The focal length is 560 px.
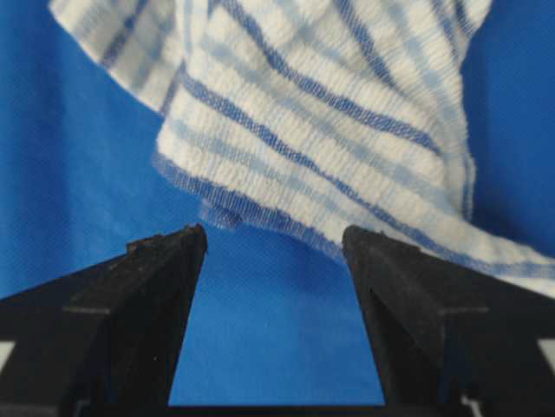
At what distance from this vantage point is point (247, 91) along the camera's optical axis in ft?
0.63

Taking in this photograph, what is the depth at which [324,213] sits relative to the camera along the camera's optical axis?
0.664 ft

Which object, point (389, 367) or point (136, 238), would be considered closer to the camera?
point (389, 367)

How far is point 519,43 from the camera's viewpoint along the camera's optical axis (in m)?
0.21

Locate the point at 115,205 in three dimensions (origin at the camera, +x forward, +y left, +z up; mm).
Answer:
(217, 61, 4)

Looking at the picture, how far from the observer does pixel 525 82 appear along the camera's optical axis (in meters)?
0.22

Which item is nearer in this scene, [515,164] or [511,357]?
[511,357]

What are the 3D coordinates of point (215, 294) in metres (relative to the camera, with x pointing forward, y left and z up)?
(0.216, 0.022, -0.030)

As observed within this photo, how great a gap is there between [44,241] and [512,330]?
18.1 centimetres

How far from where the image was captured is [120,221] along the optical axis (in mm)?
217

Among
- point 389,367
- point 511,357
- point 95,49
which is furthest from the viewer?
point 95,49

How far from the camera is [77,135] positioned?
216mm

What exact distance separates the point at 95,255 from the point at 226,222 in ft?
0.17

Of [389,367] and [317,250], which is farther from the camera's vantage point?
[317,250]

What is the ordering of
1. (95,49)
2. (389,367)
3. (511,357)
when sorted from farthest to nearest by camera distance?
(95,49)
(389,367)
(511,357)

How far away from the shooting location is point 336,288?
0.710 feet

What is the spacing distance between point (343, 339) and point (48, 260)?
11.7 centimetres

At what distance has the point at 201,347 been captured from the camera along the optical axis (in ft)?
0.71

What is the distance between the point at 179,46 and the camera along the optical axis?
0.21 meters

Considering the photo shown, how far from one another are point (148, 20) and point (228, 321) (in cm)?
11.5

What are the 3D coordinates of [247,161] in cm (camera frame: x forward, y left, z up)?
(19.8, 0.9, 1.9)

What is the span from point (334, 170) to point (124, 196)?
82 millimetres

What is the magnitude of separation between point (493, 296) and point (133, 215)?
0.15 metres
